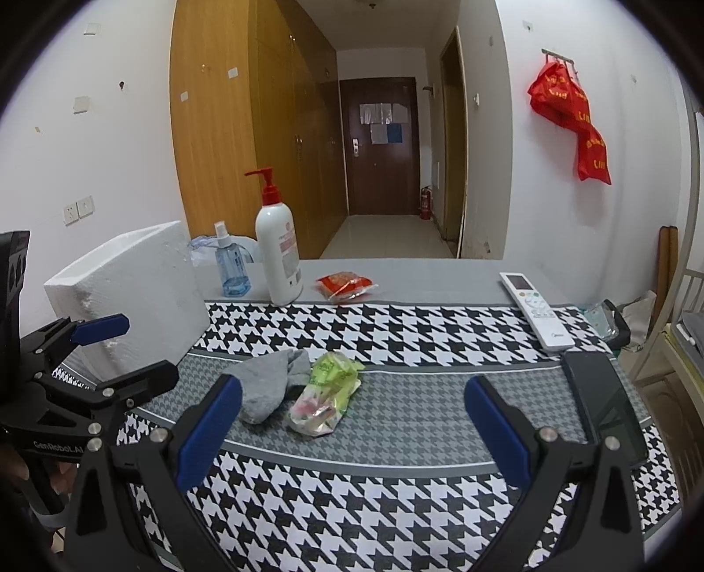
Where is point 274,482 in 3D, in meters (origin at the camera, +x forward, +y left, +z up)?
(0.167, 0.060, -0.141)

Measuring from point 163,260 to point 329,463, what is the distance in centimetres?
27.8

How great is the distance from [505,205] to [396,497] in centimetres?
131.9

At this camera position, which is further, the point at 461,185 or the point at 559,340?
the point at 461,185

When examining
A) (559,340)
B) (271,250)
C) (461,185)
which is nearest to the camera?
(559,340)

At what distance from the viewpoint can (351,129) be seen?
3.124m

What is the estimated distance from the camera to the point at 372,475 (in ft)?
0.562

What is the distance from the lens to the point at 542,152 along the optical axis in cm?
86.9

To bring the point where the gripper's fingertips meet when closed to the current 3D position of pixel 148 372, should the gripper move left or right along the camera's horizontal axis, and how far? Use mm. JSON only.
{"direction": "left", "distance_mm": 110}

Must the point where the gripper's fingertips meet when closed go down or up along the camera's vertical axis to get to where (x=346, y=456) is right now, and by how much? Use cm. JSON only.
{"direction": "down", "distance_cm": 8.8}

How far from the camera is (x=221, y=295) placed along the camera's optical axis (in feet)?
1.423

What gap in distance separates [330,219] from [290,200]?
42.94 inches

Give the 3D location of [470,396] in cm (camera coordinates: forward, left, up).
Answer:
(9.8, -4.8, -4.0)

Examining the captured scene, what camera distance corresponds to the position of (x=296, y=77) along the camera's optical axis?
4.968 ft

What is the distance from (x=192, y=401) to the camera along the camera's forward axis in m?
0.236

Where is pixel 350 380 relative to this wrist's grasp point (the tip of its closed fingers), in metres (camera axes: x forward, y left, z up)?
(0.097, 0.003, -0.033)

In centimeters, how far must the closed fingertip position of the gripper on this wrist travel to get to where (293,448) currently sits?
12.0

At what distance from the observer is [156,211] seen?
3.817 feet

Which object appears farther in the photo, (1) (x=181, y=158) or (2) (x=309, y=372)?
(1) (x=181, y=158)

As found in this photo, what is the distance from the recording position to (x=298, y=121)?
169.8cm

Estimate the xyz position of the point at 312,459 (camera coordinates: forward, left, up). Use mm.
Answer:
(186, 32, -127)

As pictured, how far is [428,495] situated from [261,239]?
33.7 cm

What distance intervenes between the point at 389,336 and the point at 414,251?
2.297 m

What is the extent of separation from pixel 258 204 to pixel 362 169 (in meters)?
2.509

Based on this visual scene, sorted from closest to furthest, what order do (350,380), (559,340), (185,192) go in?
(350,380) → (559,340) → (185,192)

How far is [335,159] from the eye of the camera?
2.923 m

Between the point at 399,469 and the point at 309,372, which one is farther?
the point at 309,372
